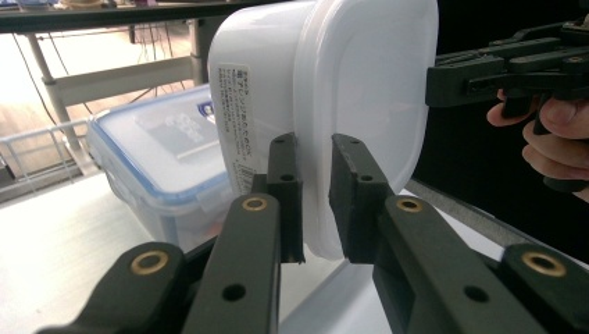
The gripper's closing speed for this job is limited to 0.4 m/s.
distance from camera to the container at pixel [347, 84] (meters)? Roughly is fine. 0.15 m
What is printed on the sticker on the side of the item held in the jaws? Japanese text and a barcode
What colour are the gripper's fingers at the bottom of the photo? The gripper's fingers are black.
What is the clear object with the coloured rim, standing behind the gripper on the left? It is a plastic food storage container with a lid.
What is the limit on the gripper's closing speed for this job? The closing speed is limited to 0.4 m/s.
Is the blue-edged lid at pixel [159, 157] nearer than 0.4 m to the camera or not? yes
